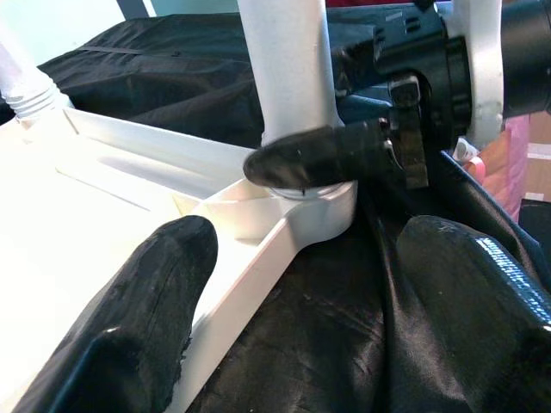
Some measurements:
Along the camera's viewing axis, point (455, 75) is 5 in out.
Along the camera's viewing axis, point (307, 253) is 7 in out.
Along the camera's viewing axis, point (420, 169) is 5 in out.
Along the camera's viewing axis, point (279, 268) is 7 in out.
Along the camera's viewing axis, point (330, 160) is 6 in out.
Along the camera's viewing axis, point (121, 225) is 9 in out.
